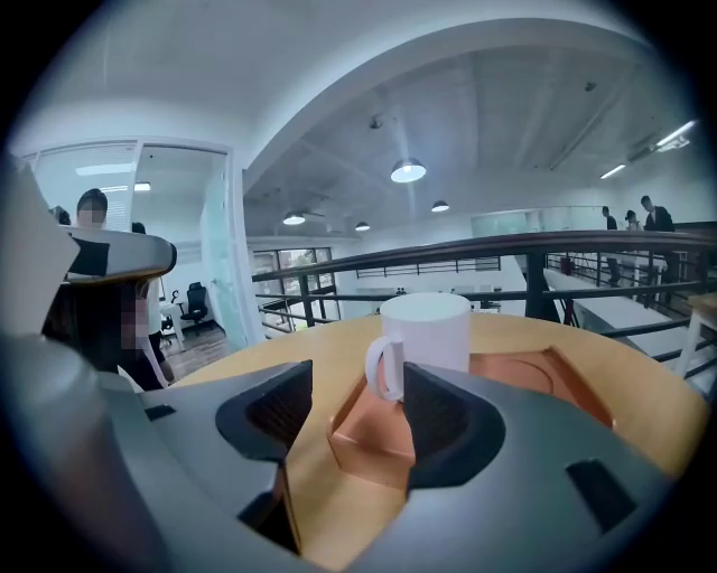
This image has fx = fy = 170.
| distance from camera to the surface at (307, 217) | 4.15m. |
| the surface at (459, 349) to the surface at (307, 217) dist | 4.63m. |
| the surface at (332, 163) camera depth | 3.40m. |
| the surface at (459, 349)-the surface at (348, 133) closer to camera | The surface at (459, 349). |
